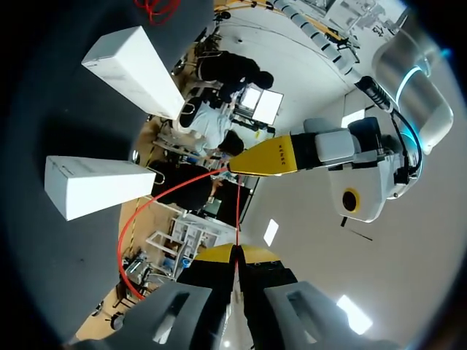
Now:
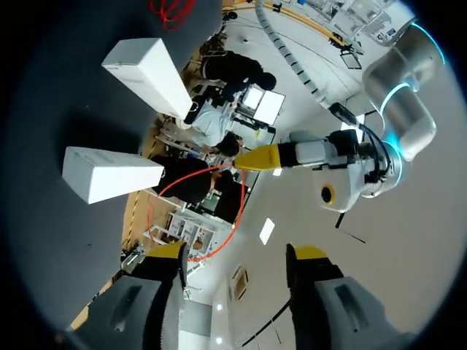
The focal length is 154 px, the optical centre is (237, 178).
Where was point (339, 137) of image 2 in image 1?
[360, 127]
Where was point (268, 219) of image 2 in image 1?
[271, 221]
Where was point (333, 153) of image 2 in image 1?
[357, 148]
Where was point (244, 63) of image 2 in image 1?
[239, 62]
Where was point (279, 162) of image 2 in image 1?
[294, 162]
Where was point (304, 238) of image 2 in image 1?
[309, 238]
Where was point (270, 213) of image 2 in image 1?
[273, 214]
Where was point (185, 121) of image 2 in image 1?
[182, 124]
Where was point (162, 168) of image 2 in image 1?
[153, 174]
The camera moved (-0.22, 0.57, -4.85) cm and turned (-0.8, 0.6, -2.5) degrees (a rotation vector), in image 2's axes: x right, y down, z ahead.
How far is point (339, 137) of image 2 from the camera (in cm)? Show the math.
In image 1: (360, 127)
Lens distortion: too large to triangulate
Depth by eye ≈ 17.4 cm
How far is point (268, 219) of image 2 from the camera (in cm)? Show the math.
In image 1: (271, 221)
Lens distortion: small
Without the rotation = (271, 221) rotated by (0.8, -0.6, 2.5) degrees = (267, 220)
Shift in x = 267 - 268 = -1 px, too small to triangulate
Depth by eye ≈ 404.1 cm
